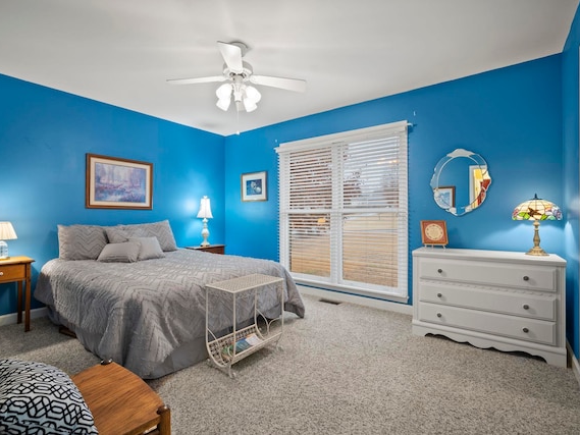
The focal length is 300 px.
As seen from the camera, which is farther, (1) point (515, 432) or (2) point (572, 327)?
(2) point (572, 327)

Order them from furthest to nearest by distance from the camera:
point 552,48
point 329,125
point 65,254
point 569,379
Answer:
point 329,125 → point 65,254 → point 552,48 → point 569,379

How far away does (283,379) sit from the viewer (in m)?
2.08

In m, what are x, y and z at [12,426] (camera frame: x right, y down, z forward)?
(-0.69, 0.52, 0.77)

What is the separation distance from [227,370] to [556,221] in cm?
302

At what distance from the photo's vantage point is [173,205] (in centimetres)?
464

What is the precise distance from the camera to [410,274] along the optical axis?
3.42m

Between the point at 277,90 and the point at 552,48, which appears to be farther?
the point at 277,90

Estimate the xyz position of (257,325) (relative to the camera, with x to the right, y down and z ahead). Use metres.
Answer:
(-0.31, 1.02, 2.85)

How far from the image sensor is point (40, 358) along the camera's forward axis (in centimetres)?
241

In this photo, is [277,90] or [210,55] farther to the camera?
[277,90]

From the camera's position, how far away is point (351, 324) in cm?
309

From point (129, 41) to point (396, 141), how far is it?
2.79 meters

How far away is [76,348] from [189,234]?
2437 mm

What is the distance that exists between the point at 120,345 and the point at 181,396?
1.68 ft

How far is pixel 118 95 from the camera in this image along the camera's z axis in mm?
3570

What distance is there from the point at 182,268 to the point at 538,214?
3.06 meters

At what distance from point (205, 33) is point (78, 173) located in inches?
96.6

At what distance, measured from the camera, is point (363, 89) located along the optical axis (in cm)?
338

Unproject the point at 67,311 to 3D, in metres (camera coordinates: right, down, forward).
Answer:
(-1.87, 0.79, 2.59)

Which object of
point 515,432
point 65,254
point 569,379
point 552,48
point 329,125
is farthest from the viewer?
point 329,125

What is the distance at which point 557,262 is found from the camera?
2.23 meters

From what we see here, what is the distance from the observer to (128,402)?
1.14 m
